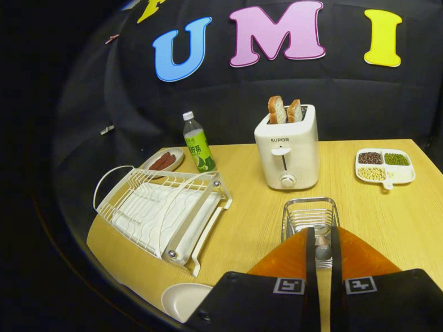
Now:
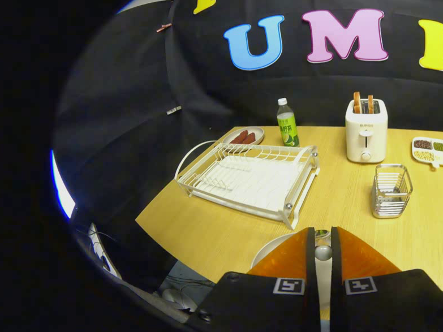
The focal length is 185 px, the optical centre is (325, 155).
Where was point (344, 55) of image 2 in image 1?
[272, 55]
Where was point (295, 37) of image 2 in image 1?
[220, 39]
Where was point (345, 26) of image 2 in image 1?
[275, 21]
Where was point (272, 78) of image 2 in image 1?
[194, 89]
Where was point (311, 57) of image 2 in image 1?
[234, 61]
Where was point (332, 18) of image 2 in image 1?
[262, 14]
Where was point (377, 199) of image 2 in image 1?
hidden
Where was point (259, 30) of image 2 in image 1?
[185, 35]
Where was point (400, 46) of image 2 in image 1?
[341, 41]
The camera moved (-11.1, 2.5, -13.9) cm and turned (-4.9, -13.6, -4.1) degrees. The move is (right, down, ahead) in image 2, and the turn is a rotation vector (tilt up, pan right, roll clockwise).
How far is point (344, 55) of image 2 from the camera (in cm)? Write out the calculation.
Same point in image 1: (272, 55)
Lens distortion: too large to triangulate
Depth by eye ~ 67.8 cm
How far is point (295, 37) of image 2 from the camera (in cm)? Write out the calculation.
Same point in image 1: (220, 39)
Lens distortion: too large to triangulate
Depth by eye ~ 64.1 cm
